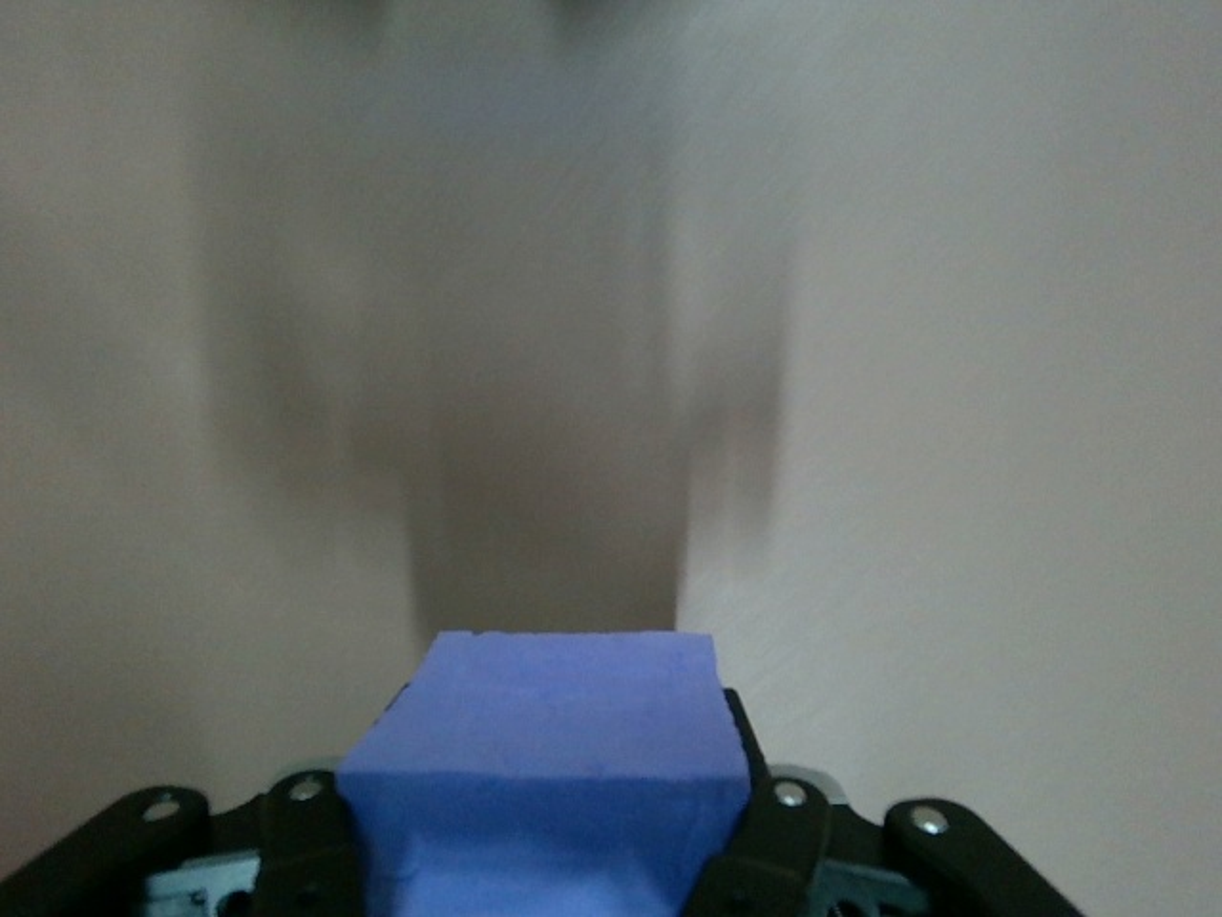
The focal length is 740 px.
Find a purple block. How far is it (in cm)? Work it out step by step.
Location: (548, 772)
Edge pixels: (338, 774), (747, 774)
Apparent size = 747 - 338 = 409 px
Actual size ≈ 6.1 cm
Depth = focal length × actual size / apparent size = 740 × 6.1 / 409 = 11.0 cm
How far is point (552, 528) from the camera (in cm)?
19.6
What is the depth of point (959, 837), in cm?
10.2
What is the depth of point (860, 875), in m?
0.10
